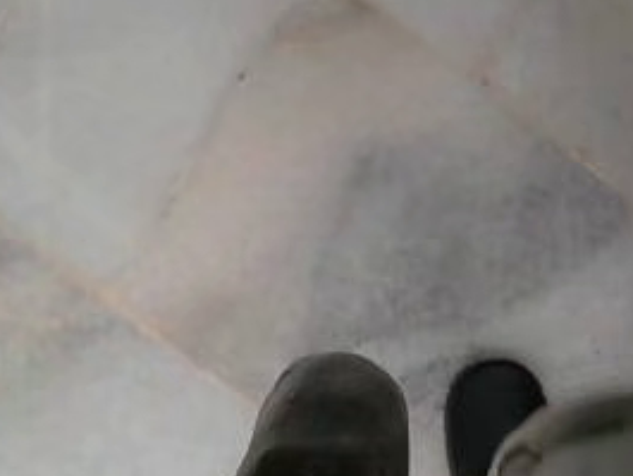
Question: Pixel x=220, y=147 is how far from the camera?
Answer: 0.617 m

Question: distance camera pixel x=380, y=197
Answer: 0.607 m

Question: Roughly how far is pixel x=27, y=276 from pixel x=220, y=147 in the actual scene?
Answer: 0.139 m

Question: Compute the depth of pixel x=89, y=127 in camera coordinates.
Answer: 0.626 m

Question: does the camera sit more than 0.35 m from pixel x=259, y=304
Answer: yes

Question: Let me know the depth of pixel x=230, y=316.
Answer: 0.605 m

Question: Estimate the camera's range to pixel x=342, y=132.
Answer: 0.612 m

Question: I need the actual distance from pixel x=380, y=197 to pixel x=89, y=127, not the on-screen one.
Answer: 0.179 m

